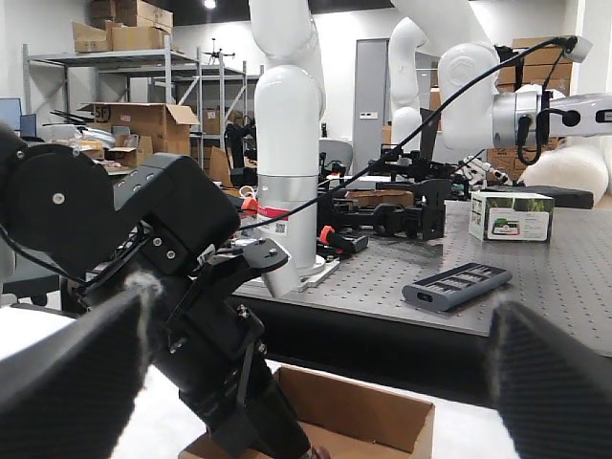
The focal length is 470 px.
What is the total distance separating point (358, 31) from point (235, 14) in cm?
158.3

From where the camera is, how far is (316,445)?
1.345 feet

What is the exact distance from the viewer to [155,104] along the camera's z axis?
141.33 inches

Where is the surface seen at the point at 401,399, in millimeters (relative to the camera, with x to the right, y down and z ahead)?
(78, 166, 403)

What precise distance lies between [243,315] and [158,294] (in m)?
0.059

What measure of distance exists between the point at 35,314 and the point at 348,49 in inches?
232.14

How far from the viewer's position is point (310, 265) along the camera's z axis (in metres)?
0.718

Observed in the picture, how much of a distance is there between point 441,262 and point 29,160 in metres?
0.690

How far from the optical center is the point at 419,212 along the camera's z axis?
969 mm

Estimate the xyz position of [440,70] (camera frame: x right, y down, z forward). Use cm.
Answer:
(18.3, -19.3, 65.7)

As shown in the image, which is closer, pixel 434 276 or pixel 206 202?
pixel 206 202

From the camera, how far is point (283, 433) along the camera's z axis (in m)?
0.326

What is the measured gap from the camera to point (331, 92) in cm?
622.8

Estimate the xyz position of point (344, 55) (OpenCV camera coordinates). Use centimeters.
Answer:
(44.8, -199.3, 611.3)

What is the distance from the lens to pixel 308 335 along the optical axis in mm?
606

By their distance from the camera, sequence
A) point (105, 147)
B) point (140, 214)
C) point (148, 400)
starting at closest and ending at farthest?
point (140, 214)
point (148, 400)
point (105, 147)

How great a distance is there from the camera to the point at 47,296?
1909 millimetres

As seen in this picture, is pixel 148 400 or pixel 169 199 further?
pixel 148 400

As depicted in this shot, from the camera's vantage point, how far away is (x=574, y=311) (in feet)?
1.974

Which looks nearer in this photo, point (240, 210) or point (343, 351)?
point (343, 351)

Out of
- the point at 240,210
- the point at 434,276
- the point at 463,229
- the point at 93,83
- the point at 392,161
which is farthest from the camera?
the point at 93,83

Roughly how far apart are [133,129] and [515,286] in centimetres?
347.4

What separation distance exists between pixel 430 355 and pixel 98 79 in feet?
18.670
